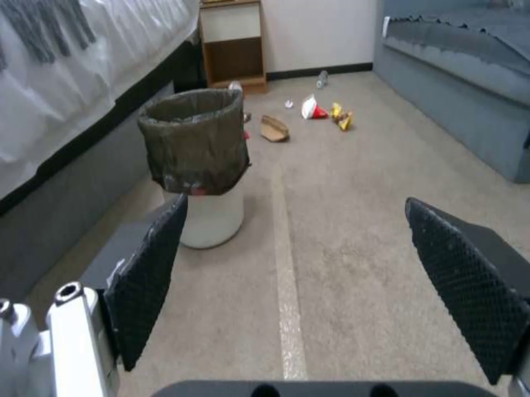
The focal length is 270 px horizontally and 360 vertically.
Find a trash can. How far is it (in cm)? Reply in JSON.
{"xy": [192, 128], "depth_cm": 53.9}
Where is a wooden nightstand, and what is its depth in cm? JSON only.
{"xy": [232, 22], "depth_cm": 158.4}
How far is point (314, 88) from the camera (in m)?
1.737
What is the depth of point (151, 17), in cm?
100.9
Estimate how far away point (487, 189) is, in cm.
74.5
